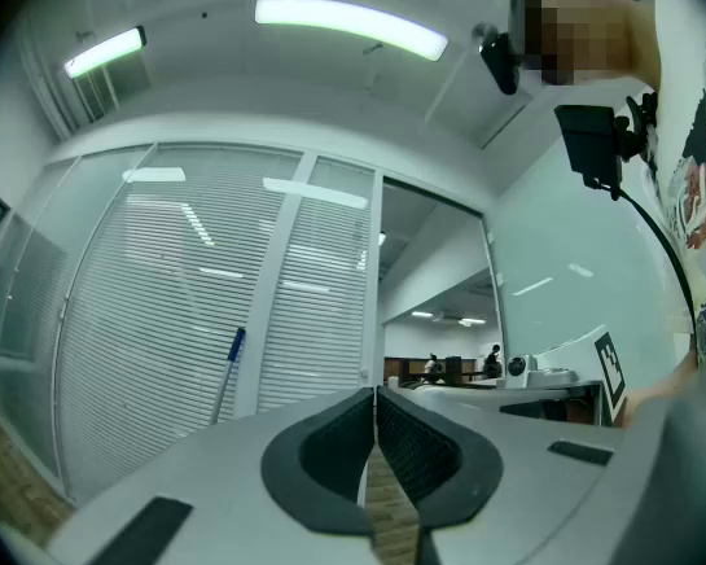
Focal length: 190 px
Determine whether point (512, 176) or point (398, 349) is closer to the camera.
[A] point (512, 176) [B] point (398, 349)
A
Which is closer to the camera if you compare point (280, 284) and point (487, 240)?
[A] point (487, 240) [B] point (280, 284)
B
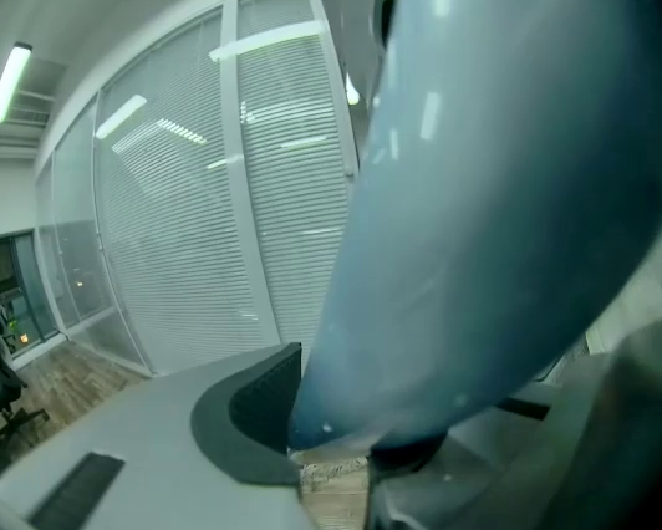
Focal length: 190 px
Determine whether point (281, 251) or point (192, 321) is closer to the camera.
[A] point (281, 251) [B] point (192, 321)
A
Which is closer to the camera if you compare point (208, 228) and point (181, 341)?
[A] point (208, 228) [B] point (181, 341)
A
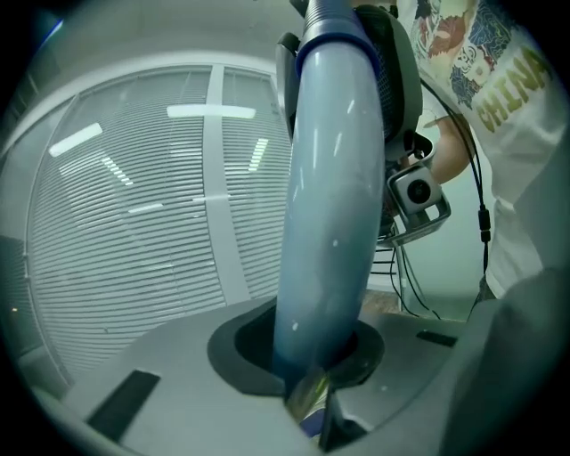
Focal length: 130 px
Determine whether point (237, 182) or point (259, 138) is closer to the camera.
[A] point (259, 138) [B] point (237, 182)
B
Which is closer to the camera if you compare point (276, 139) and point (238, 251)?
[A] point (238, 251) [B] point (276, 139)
A
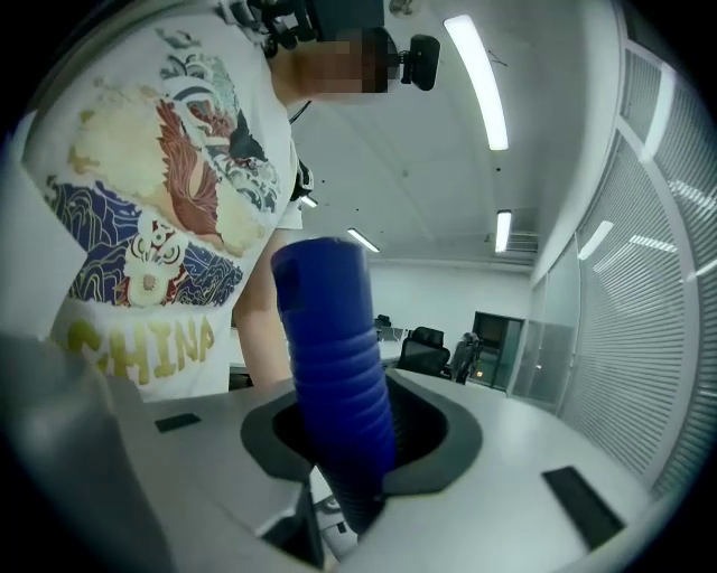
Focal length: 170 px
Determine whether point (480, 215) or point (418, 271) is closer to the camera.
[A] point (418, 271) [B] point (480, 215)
B
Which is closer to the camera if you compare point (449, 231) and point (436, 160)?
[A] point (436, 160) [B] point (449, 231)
A
